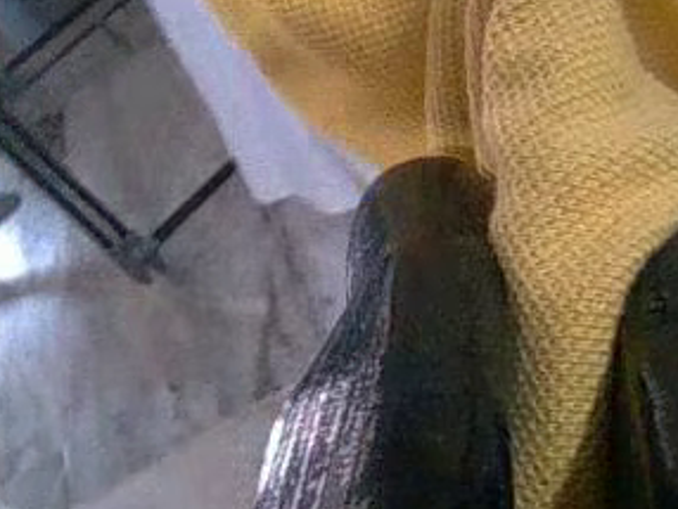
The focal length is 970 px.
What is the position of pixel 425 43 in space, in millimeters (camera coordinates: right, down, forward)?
(9, -22, 100)

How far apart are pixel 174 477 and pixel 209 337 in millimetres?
175

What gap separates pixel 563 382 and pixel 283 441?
0.062 ft

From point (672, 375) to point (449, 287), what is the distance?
0.051ft

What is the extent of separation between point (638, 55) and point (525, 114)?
13 millimetres

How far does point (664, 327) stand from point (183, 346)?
1167mm

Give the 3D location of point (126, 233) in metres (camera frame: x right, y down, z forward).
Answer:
(-0.270, -0.030, 1.287)

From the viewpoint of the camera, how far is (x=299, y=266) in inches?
46.81

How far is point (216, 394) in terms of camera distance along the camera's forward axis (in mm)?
1133

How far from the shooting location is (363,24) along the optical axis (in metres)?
0.10

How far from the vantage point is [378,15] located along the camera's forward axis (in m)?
0.10

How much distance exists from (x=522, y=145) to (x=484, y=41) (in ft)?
0.04

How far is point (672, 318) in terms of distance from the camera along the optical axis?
0.06 meters

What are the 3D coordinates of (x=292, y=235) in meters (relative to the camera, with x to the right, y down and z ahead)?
(-0.055, -0.026, 1.227)

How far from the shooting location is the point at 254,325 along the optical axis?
1.17m

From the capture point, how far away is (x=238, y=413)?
110.0cm

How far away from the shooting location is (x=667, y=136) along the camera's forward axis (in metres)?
0.07

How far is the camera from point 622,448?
0.06 m
